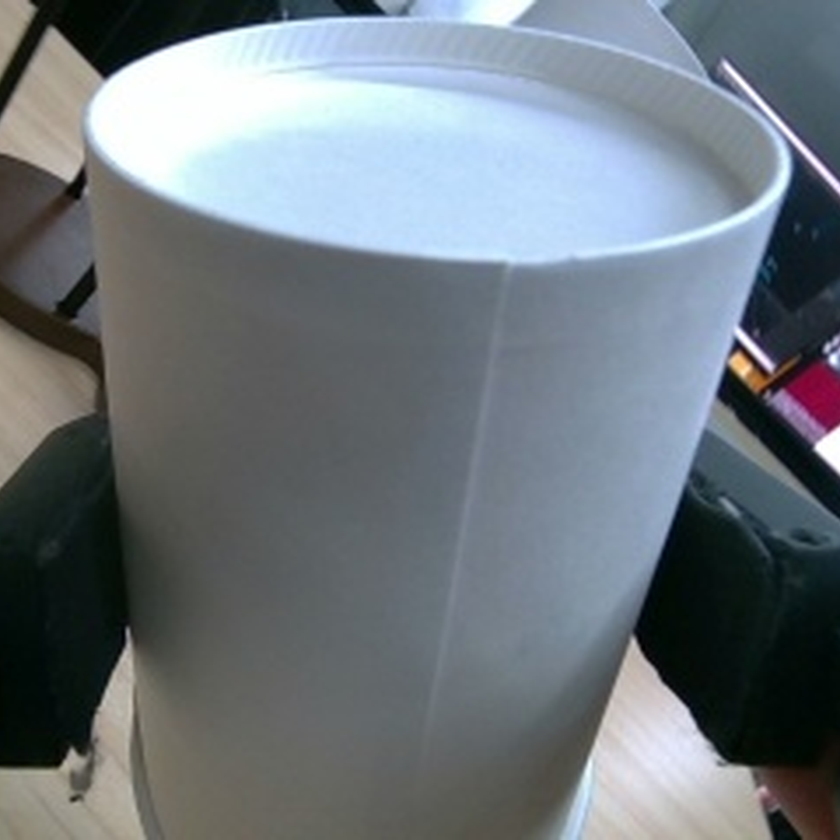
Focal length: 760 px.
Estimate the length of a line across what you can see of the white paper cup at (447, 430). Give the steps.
Real size ≈ 5.0 cm
Edges: (113, 430), (698, 430)
Size in pixels = 698 - 113 = 585 px
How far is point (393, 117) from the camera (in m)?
0.072
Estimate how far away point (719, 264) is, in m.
0.052
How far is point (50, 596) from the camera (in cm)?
6.5
